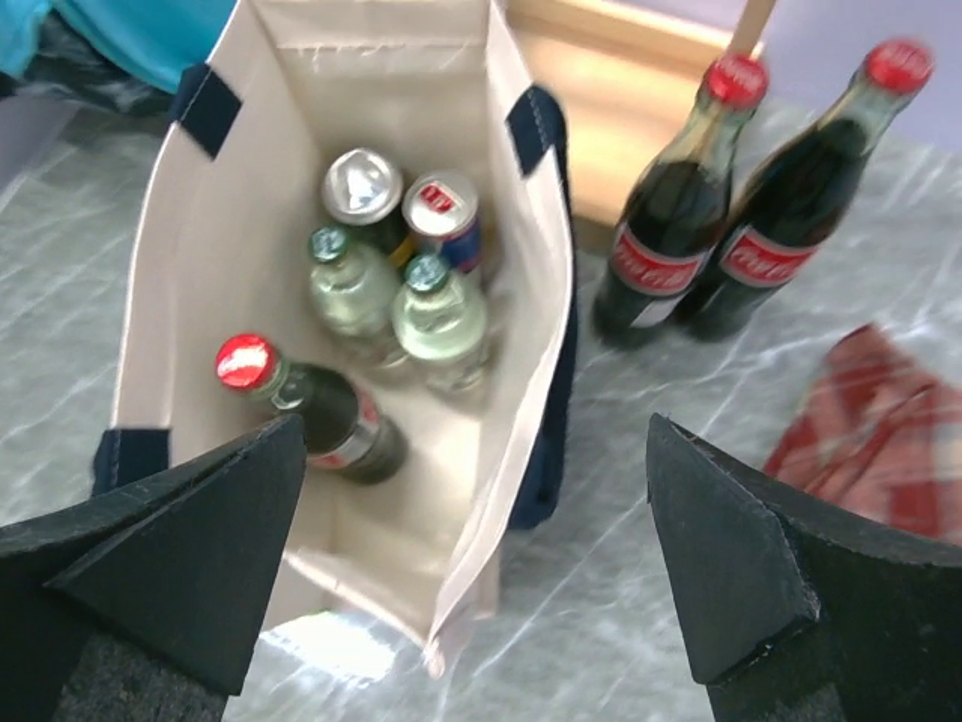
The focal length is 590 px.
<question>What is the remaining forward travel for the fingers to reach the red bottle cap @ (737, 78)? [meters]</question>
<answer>Around 0.177 m to go.</answer>
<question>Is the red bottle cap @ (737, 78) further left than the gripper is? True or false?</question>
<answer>false</answer>
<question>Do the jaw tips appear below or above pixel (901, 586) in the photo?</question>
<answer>In the photo, the jaw tips are above pixel (901, 586).</answer>
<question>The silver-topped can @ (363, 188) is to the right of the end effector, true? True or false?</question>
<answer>false</answer>
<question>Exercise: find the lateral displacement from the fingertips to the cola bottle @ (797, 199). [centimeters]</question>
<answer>17.4 cm right to line up with the cola bottle @ (797, 199).</answer>
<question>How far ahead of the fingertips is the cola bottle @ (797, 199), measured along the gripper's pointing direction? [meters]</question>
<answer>0.198 m or so.</answer>
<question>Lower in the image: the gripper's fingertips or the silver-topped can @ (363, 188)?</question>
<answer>In the image, the gripper's fingertips appear lower than the silver-topped can @ (363, 188).</answer>
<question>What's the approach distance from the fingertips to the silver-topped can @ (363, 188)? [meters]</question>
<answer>0.264 m.</answer>
